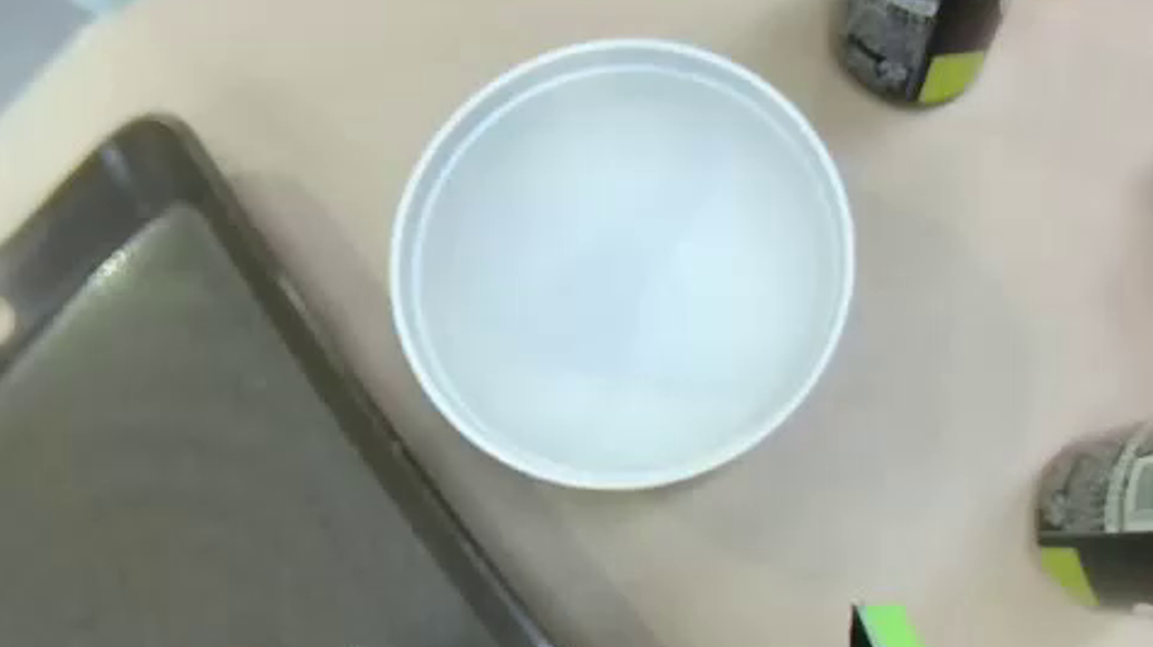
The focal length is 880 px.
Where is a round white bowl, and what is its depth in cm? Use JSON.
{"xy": [623, 260], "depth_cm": 25.4}
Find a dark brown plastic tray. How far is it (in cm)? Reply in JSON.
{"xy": [90, 514], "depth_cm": 26.2}
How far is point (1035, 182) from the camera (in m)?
0.240
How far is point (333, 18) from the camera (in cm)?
29.1
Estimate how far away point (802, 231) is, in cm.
22.2
